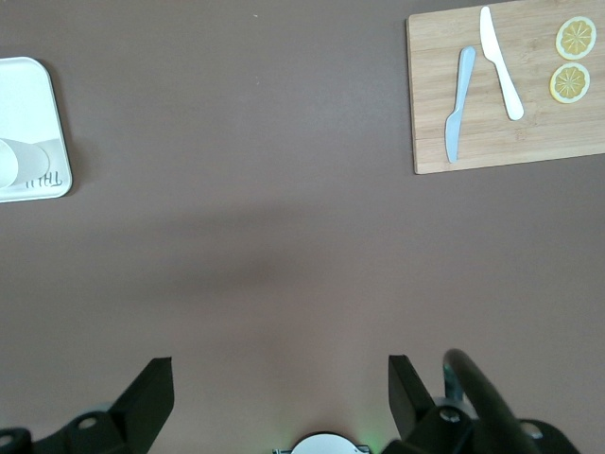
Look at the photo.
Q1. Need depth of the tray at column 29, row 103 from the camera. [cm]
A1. ~58.2 cm

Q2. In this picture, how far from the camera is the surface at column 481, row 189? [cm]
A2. ~61.0 cm

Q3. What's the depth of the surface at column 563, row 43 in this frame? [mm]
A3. ~561 mm

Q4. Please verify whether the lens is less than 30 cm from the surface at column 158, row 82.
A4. No

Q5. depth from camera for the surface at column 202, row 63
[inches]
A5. ~22.6 in

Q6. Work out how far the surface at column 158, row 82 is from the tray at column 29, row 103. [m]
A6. ~0.210 m

